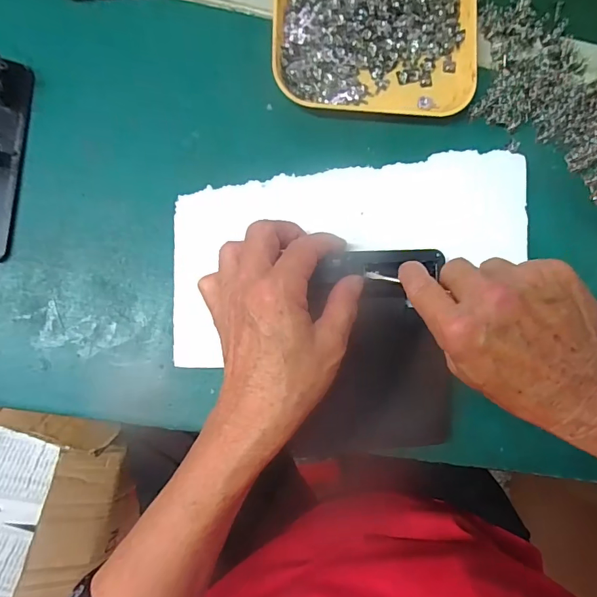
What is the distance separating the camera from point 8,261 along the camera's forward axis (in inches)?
12.47

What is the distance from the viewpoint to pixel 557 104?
32.0 centimetres

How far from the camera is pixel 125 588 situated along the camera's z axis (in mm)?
230

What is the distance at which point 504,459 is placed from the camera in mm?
296

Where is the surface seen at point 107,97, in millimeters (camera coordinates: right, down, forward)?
(-129, -137, 331)

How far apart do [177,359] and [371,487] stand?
0.237 metres

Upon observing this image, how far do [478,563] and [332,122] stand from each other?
1.105 feet

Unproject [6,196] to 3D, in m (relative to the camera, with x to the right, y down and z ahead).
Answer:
(-0.190, -0.065, 0.320)

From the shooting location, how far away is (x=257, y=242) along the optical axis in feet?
0.857

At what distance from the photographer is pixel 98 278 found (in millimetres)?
317

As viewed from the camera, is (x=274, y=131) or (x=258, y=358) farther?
(x=274, y=131)

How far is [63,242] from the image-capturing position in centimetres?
31.9

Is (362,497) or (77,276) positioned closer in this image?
(77,276)

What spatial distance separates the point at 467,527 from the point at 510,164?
0.294 metres

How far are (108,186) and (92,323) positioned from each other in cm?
9.6

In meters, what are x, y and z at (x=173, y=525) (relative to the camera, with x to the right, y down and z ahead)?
(-0.065, 0.121, 0.229)

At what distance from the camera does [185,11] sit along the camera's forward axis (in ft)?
1.110

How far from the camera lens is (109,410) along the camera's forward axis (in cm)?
30.9

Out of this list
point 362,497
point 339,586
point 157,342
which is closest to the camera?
point 339,586

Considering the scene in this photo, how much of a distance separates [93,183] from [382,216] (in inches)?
7.89

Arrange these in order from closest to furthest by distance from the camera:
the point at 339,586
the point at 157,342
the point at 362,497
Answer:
the point at 339,586
the point at 157,342
the point at 362,497

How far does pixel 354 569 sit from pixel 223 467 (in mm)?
134

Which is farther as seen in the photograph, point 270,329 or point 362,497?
point 362,497
